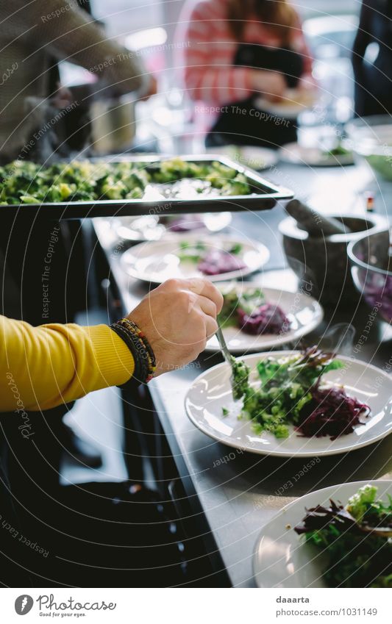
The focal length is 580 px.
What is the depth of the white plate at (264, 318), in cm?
91.2
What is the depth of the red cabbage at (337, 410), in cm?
66.0
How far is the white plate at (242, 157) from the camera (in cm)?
173.9
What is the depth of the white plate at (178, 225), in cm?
139.7
